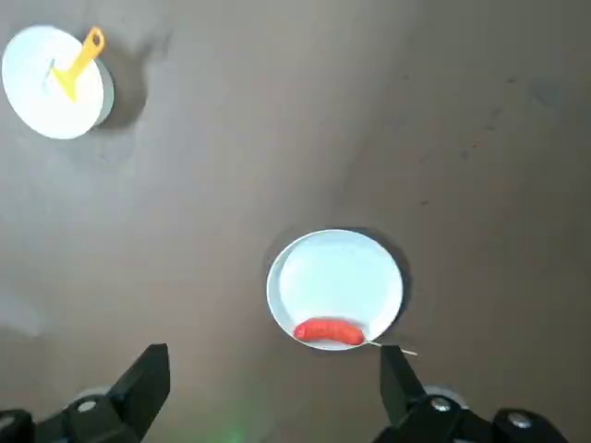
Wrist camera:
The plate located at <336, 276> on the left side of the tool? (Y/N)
N
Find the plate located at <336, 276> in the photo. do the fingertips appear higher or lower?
Lower
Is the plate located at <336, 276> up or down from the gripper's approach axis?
Down
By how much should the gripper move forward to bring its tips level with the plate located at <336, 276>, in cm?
33.6 centimeters
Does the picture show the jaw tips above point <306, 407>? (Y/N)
Y
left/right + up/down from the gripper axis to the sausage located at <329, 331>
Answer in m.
Right 0.052 meters and down 0.135 meters
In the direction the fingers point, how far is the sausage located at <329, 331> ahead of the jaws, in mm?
327 millimeters
